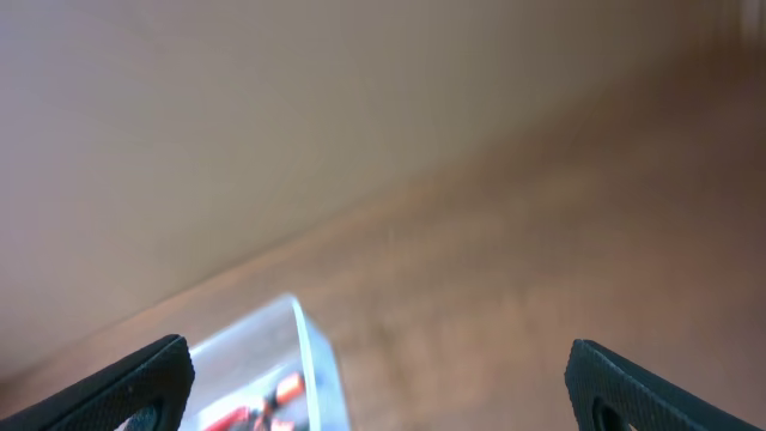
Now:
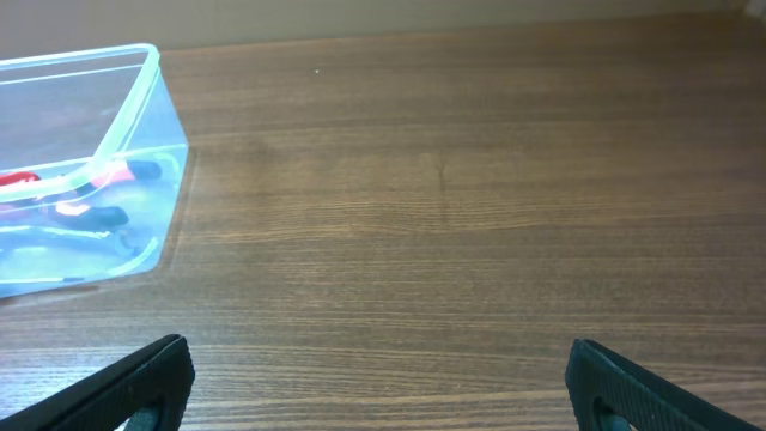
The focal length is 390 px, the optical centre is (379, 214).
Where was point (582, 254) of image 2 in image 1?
[668, 370]
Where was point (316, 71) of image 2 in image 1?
[392, 236]
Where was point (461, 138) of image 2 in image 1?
[531, 273]
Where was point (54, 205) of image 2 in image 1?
out of view
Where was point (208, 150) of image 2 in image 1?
[346, 343]
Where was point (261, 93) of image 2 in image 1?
[361, 274]
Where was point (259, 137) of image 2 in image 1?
[376, 319]
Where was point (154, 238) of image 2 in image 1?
out of view
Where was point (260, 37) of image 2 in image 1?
[337, 214]
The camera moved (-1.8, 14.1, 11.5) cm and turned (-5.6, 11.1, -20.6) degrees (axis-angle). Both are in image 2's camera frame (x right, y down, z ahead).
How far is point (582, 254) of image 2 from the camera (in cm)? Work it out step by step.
Match in image 1: (668, 370)
Lens distortion: small
With the camera's turn undone = (668, 370) rotated by (5.6, -11.1, 20.6) degrees = (503, 381)
Disparity in y = 381 - 254 = 127 px
Pixels from centre = 381 - 214 = 167 px
Depth = (focal length · move down - pixels from centre · move ahead) / disparity = (390 · 14.1 - 167 · 11.5) / 127 = (5499 - 1920.5) / 127 = 3578.5 / 127 = 28.2 cm
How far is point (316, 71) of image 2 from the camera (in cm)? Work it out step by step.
Match in image 1: (392, 236)
Lens distortion: small
With the camera's turn undone = (392, 236) rotated by (5.6, -11.1, 20.6) degrees = (316, 188)
Disparity in y = 188 - 71 = 117 px
Pixels from centre = 188 - 214 = -26 px
Depth = (focal length · move down - pixels from centre · move ahead) / disparity = (390 · 14.1 - (-26) · 11.5) / 117 = (5499 - (-299)) / 117 = 5798 / 117 = 49.6 cm
